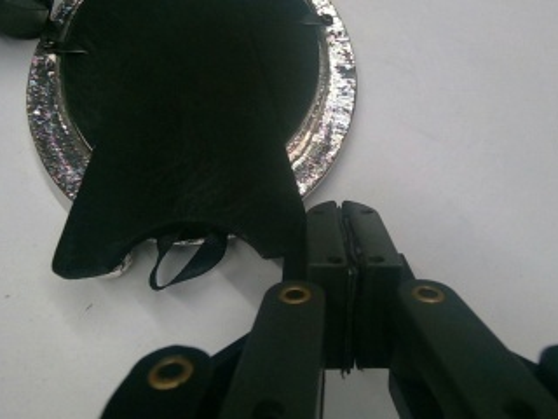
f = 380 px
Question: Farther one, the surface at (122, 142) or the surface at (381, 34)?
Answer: The surface at (381, 34)

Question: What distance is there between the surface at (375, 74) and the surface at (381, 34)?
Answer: ~2.8cm

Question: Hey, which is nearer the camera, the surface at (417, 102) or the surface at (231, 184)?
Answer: The surface at (231, 184)

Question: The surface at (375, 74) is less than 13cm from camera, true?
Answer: Nope

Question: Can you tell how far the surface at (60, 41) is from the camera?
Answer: ~15.5cm

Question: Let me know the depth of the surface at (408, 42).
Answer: ~17.3cm

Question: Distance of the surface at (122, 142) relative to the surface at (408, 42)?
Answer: ~13.3cm

